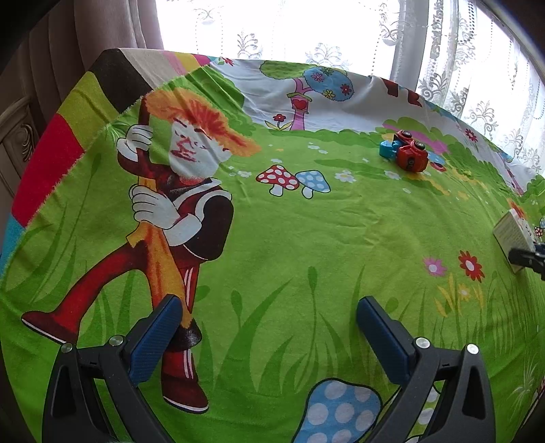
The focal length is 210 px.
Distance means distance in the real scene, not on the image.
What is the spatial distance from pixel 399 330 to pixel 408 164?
201 millimetres

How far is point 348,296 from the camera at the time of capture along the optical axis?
4.54 inches

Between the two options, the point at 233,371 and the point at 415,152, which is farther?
the point at 415,152

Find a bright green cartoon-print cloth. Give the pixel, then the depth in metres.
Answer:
(306, 238), 0.141 metres

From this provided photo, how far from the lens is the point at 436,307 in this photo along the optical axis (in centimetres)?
10.5

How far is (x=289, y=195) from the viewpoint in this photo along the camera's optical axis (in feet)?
0.55

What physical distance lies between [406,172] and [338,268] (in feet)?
0.55

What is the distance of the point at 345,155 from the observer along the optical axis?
0.21m

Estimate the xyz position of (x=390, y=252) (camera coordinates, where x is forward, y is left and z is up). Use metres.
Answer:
(0.134, -0.088, -0.012)

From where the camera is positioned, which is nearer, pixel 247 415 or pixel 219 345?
pixel 247 415

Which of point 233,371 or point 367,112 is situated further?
point 367,112

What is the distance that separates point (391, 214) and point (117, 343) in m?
0.20

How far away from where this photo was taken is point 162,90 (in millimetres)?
142

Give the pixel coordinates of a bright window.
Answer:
[306, 30]

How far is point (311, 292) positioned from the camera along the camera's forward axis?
11.8 cm

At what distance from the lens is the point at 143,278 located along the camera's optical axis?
0.11 metres

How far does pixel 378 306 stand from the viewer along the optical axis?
0.307ft

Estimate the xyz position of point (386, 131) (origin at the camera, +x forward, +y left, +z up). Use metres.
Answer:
(0.273, -0.192, 0.170)

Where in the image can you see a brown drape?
[112, 24]

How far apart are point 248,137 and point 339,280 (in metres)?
0.19

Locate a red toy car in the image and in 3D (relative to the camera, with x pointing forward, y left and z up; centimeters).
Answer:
(410, 156), at (18.5, -16.0, 8.9)
